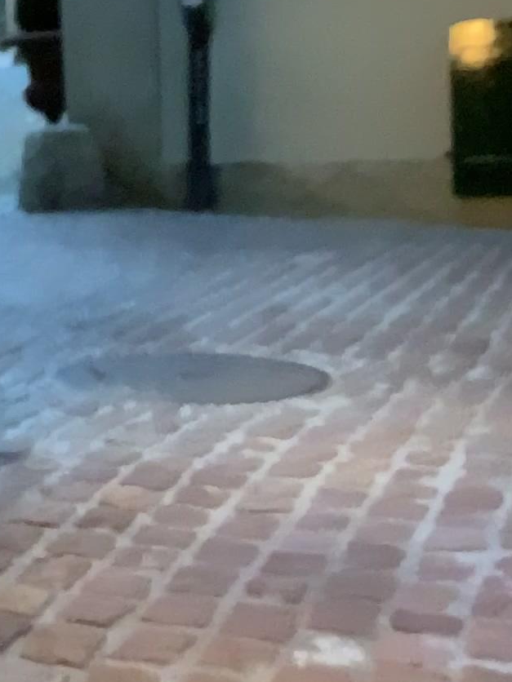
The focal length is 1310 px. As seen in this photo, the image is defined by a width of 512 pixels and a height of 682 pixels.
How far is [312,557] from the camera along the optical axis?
2050 millimetres

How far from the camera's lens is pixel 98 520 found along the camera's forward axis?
7.22 feet

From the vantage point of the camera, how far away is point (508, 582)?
1.94 meters

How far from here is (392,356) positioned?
360 cm

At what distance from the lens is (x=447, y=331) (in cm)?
396

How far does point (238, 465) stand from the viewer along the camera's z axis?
2524 mm

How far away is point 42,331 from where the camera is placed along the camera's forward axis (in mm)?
3757

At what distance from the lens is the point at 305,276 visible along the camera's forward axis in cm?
486

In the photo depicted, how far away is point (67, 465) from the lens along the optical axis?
249cm
